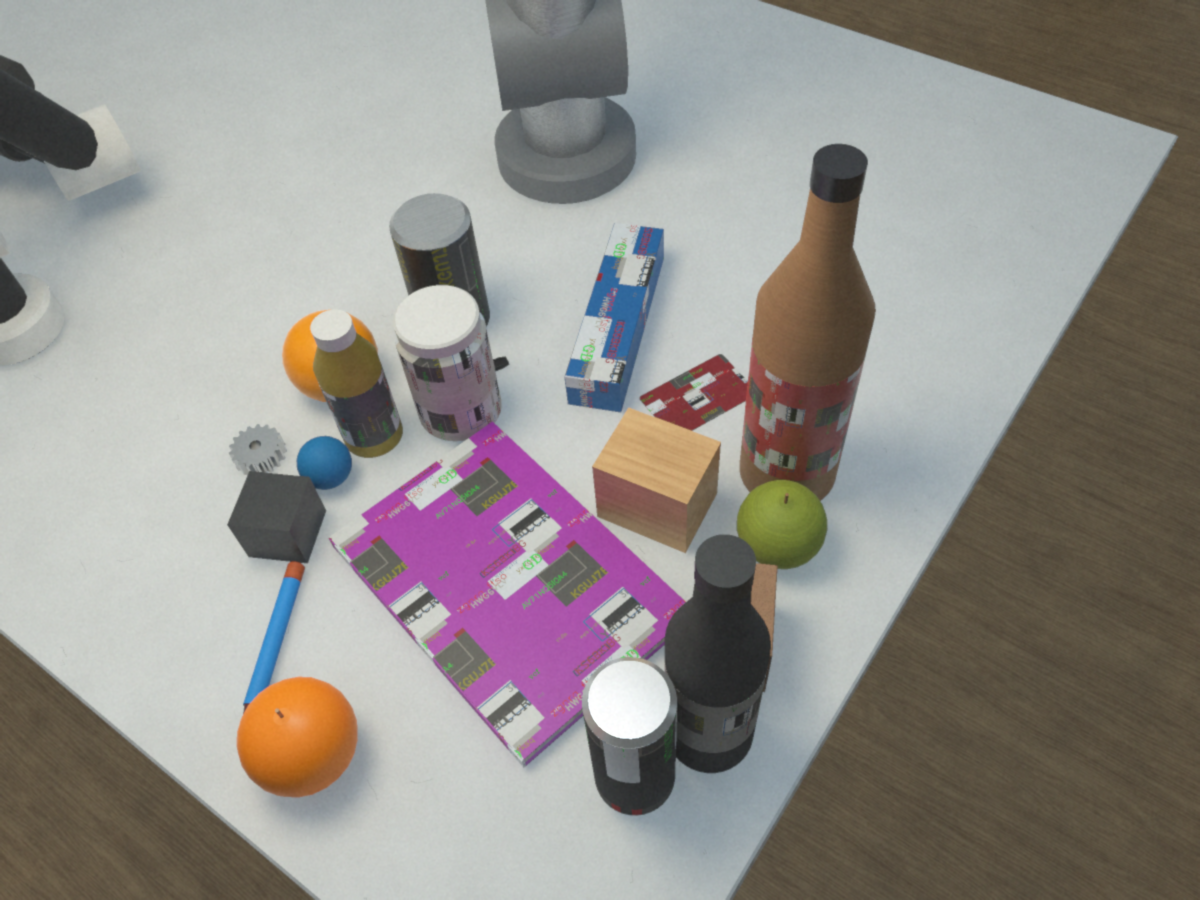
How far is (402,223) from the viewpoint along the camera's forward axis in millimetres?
821

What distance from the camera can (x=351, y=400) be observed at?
777 millimetres

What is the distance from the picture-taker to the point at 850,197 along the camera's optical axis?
1.870ft

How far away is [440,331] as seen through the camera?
755 millimetres

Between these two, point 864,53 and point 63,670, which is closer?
point 63,670

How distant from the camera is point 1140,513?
5.884 ft

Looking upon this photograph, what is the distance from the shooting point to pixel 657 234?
91.9 centimetres

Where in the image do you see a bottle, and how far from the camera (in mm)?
(810, 338), 635 mm

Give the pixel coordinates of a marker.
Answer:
(275, 632)

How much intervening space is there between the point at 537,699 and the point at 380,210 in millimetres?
545

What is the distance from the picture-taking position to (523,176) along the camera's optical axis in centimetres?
98.9

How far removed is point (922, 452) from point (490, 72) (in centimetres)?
65.2

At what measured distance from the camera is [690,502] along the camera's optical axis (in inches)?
28.48

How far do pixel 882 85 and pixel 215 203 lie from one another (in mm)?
704

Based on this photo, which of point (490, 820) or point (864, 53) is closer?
point (490, 820)

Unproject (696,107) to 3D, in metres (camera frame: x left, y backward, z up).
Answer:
(-0.102, -1.084, 0.362)

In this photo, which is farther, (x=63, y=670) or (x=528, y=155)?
(x=528, y=155)

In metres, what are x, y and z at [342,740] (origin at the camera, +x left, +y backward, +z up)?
(0.163, -0.650, -0.184)

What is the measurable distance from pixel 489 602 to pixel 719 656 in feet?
0.791
